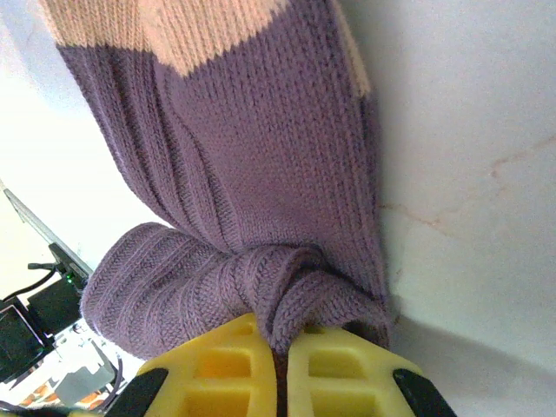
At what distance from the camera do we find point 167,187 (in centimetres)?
9.8

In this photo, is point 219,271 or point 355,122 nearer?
point 355,122

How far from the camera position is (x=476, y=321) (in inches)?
2.87

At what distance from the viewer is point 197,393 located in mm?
58

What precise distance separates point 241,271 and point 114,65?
6.1 centimetres

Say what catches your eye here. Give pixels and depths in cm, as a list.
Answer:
- purple sock (261, 156): 7.4 cm

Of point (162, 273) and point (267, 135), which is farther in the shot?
point (162, 273)

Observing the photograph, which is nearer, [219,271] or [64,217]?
[219,271]

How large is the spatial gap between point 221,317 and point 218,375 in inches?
0.68

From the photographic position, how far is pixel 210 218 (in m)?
0.10

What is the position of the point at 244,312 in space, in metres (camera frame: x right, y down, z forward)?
(-0.008, 0.026, 0.086)

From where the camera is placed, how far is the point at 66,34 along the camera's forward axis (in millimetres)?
82

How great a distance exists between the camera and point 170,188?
0.10 meters

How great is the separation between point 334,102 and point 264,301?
4.5cm

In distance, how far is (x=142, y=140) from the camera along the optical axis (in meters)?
0.09

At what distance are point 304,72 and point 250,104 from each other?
0.044 ft

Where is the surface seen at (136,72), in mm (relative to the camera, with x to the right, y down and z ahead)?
(-36, -35, 86)

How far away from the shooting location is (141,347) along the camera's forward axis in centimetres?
10.5
